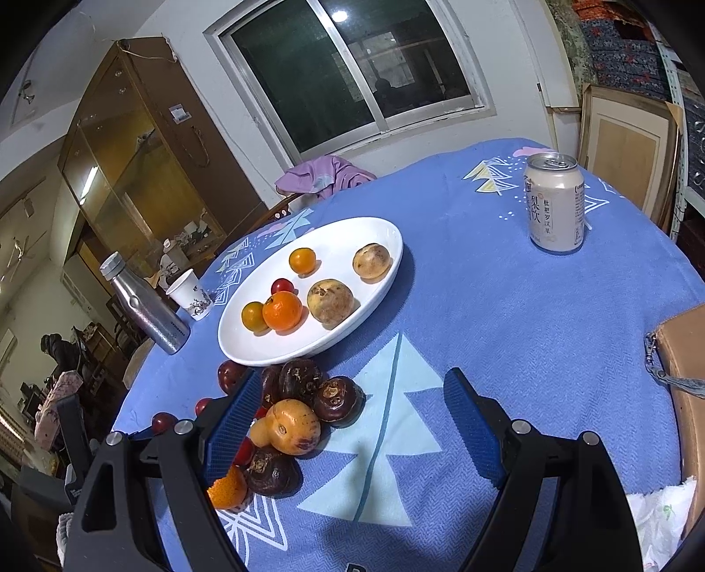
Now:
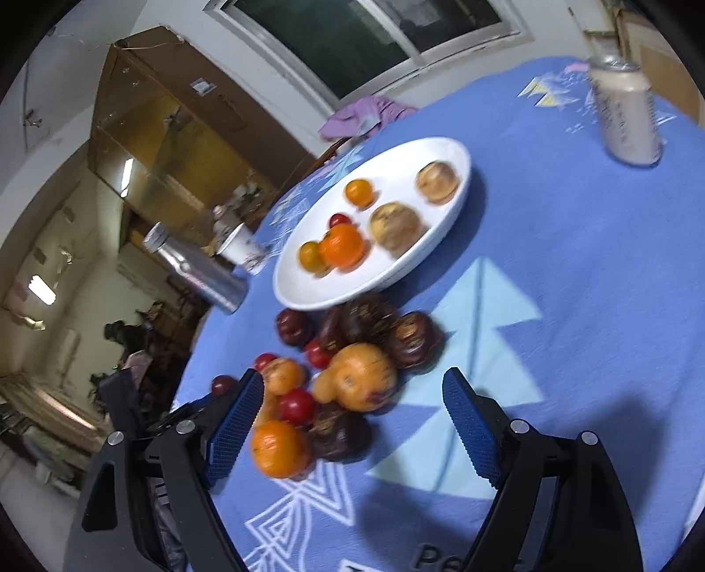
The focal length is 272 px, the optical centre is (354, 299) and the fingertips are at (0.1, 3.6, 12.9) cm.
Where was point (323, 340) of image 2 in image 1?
[261, 393]
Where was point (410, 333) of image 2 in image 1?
[333, 394]
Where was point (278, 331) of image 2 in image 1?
[219, 379]
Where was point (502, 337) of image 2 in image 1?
[411, 401]
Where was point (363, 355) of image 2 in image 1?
[295, 409]
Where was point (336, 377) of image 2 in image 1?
[272, 425]
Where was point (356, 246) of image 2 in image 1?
[295, 312]
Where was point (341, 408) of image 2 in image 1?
[275, 451]
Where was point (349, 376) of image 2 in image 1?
[282, 425]
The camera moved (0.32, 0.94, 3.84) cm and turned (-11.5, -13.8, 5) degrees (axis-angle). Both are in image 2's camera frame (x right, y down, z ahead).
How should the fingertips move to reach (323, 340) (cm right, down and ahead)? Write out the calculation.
Match in image 1: (261, 393)
Lens distortion: too large to triangulate
Depth by eye: about 19.4 cm
Right of the camera = (x - centre x) * depth / focal length = (323 - 354) * 19.4 / 272 = -2.2 cm
Down from the camera = (y - centre y) * depth / focal length = (340 - 299) * 19.4 / 272 = 2.9 cm
From the fingertips = (right, down, depth) - fingertips = (-2.2, 2.9, 19.4) - (0.1, 3.6, 12.9) = (-2.3, -0.7, 6.5) cm
Would the fingertips close on that exact spot? no
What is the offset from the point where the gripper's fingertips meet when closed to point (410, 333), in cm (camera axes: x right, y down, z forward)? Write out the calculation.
Match in image 1: (333, 394)
Lens distortion: small
With the camera's turn undone = (333, 394) rotated by (11.5, 13.8, -5) degrees = (404, 335)
Shift in x = 404 - 410 = -6 px, too small to triangulate
Depth by eye: about 16.7 cm
Right of the camera = (x - centre x) * depth / focal length = (410 - 354) * 16.7 / 272 = 3.4 cm
Down from the camera = (y - centre y) * depth / focal length = (333 - 299) * 16.7 / 272 = 2.1 cm
From the fingertips = (right, down, depth) - fingertips = (3.4, 2.1, 16.7) - (0.1, 3.6, 12.9) = (3.3, -1.5, 3.8) cm
Would the fingertips close on that exact spot? no
